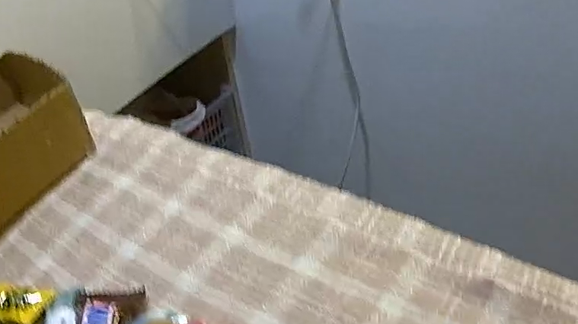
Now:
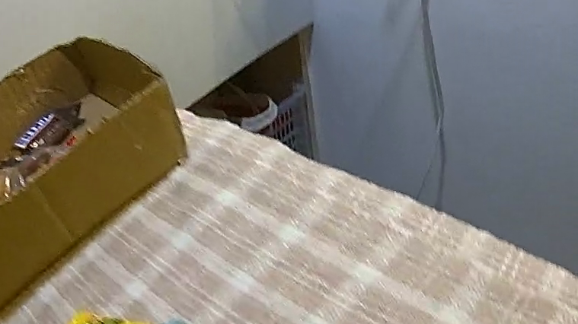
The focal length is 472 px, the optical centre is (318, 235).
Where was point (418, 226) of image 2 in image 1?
[283, 192]
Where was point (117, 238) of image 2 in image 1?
[33, 223]
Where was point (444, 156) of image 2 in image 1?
[366, 145]
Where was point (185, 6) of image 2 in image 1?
[107, 18]
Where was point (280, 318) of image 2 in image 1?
[157, 276]
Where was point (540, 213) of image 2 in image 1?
[463, 193]
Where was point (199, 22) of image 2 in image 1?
[122, 32]
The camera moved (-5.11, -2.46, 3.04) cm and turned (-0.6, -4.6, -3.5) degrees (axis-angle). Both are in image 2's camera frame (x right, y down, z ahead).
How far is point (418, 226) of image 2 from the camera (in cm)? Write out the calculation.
In image 1: (283, 192)
Lens distortion: small
Corrected for the turn = (283, 192) rotated by (0.6, 4.6, 3.5) degrees = (324, 186)
Parallax in x = 324 - 418 = -94 px
Pixels from centre = 324 - 318 = 6 px
Depth = (focal length * move right - pixels from centre * move ahead) / parallax = (472 * (-5.11) - 6 * 3.04) / (-94) = (-2411.92 - 18.24) / (-94) = -2430.16 / (-94) = 25.9 cm
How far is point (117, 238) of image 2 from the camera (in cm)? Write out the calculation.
In image 1: (33, 223)
Lens distortion: too large to triangulate
Estimated depth ~ 26.8 cm
